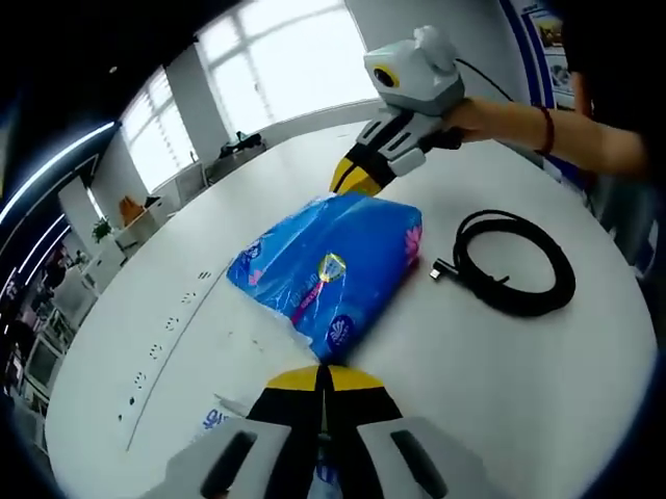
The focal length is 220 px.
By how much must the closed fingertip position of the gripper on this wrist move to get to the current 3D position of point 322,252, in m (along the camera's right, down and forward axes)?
(-0.002, -0.058, 0.025)

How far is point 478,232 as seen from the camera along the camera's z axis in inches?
7.48

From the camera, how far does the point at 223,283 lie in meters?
0.247

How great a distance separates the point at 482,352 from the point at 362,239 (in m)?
0.115

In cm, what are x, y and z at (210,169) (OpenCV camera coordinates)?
(-126.7, -99.9, 196.1)

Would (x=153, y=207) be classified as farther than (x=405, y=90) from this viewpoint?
Yes

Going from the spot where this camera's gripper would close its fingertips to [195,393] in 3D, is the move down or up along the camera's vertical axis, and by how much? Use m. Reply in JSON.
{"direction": "down", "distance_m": 0.061}

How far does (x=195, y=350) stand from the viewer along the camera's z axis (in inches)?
6.90

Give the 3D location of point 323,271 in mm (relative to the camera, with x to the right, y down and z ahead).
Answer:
(-4, 6, 146)

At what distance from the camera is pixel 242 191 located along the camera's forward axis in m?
0.555

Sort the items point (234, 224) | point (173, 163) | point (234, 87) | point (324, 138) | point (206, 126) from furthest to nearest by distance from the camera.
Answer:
point (173, 163)
point (206, 126)
point (234, 87)
point (324, 138)
point (234, 224)

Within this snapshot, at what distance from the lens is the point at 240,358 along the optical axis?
0.160 metres

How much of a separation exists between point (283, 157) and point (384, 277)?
31.67 inches

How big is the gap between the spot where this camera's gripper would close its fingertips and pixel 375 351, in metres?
0.037

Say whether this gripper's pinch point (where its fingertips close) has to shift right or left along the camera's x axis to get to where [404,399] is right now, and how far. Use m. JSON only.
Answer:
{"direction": "right", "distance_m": 0.047}

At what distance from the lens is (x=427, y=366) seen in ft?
0.389

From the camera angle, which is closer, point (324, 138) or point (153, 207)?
point (324, 138)

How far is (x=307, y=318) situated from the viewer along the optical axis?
13.2cm

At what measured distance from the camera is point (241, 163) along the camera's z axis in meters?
1.882

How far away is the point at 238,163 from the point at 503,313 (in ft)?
7.371

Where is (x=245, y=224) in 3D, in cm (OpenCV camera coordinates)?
(-14.8, -6.9, 36.3)

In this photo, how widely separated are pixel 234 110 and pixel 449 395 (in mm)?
2906

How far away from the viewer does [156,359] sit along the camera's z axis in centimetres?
17.5

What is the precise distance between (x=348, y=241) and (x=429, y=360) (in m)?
0.096

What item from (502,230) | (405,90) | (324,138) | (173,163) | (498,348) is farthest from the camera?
(173,163)

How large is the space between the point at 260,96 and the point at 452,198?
2.517 meters

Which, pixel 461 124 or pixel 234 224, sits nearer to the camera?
pixel 461 124
